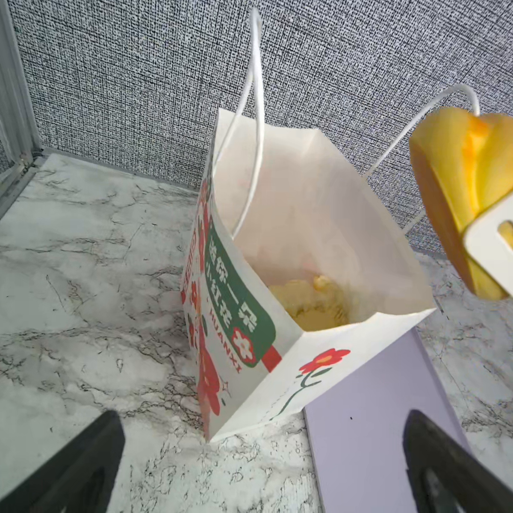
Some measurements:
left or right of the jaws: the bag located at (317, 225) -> right
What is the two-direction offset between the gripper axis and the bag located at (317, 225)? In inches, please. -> right by 2.6 in, then down by 0.8 in
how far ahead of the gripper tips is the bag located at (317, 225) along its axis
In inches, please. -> approximately 9.3 in
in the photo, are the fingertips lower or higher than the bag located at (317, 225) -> lower
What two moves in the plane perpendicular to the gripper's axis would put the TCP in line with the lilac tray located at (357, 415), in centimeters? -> right by 14.2 cm, then down by 27.8 cm
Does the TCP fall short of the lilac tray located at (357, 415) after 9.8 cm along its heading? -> yes
